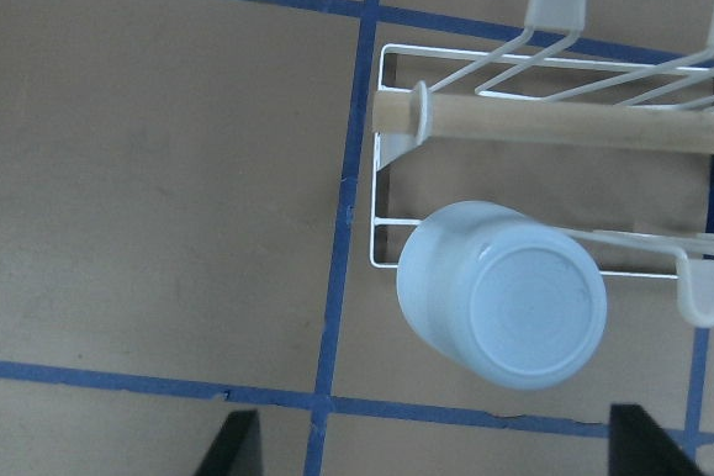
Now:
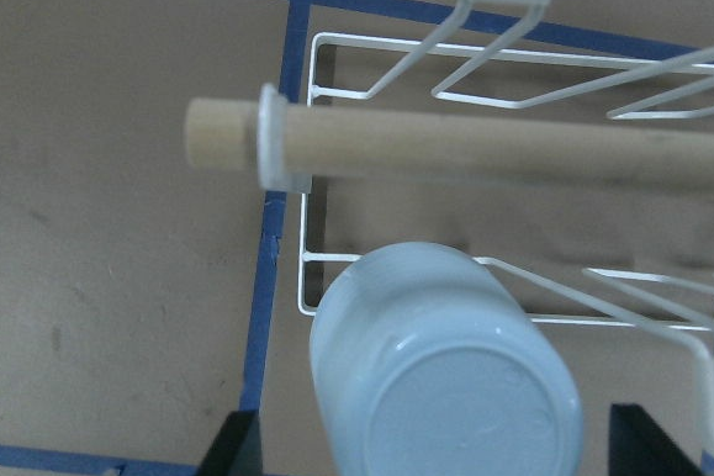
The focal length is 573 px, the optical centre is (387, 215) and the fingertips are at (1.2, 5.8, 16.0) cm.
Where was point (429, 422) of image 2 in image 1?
[510, 296]
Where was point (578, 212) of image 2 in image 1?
[590, 186]
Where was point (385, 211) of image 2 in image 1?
[437, 186]
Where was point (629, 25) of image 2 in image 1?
[628, 37]
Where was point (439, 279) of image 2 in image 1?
[506, 214]
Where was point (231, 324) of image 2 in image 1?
[315, 277]
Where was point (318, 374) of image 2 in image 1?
[419, 284]
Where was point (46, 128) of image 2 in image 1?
[168, 121]
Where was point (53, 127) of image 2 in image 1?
[174, 120]
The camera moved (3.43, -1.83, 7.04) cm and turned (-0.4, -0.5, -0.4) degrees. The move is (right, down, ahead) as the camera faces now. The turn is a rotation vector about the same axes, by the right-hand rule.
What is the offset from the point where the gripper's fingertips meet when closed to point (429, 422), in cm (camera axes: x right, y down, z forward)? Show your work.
Match in image 1: (510, 296)
Lens distortion: small
With the camera's turn undone = (510, 296) rotated by (0.4, 0.5, 0.4) degrees = (515, 293)
Disparity in y = 293 − 422 = -129 px
Pixels from centre = 293 − 215 = 78 px
Depth = (focal length × move down − pixels from centre × move ahead) ÷ disparity = (573 × (-1.83) − 78 × 7.04) ÷ (-129) = (-1048.59 − 549.12) ÷ (-129) = -1597.71 ÷ (-129) = 12.4 cm
Right of the camera = (x − centre x) × depth ÷ focal length = (429 − 387) × 12.4 ÷ 573 = 0.9 cm
Down from the camera = (y − centre y) × depth ÷ focal length = (422 − 215) × 12.4 ÷ 573 = 4.5 cm
From the fingertips = (right, down, depth) − fingertips = (0.9, 4.5, 12.4) − (1.2, 5.8, 16.0) = (-0.3, -1.3, -3.6) cm
Between the fingers? maybe
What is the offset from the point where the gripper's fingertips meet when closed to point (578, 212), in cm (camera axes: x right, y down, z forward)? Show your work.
Match in image 1: (590, 186)
Lens distortion: small
With the camera's turn undone = (590, 186) rotated by (0.4, 0.5, 0.4) degrees = (596, 183)
Disparity in y = 183 − 212 = -29 px
Pixels from centre = 183 − 215 = -32 px
Depth = (focal length × move down − pixels from centre × move ahead) ÷ disparity = (573 × (-1.83) − (-32) × 7.04) ÷ (-29) = (-1048.59 − (-225.28)) ÷ (-29) = -823.31 ÷ (-29) = 28.4 cm
Right of the camera = (x − centre x) × depth ÷ focal length = (578 − 387) × 28.4 ÷ 573 = 9.5 cm
Down from the camera = (y − centre y) × depth ÷ focal length = (212 − 215) × 28.4 ÷ 573 = -0.1 cm
From the fingertips = (right, down, depth) − fingertips = (9.5, -0.1, 28.4) − (1.2, 5.8, 16.0) = (8.3, -5.9, 12.4) cm
Between the fingers? no
